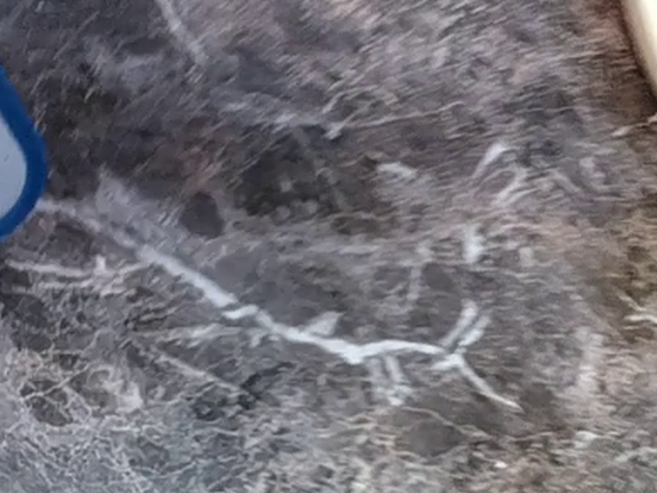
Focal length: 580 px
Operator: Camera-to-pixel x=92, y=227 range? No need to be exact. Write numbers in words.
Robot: Nineteen centimetres
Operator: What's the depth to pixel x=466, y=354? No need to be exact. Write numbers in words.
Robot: Twenty-four centimetres
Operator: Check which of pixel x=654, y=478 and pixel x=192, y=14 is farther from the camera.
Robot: Pixel x=654, y=478
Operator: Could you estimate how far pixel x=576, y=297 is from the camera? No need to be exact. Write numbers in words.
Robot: Twenty-seven centimetres
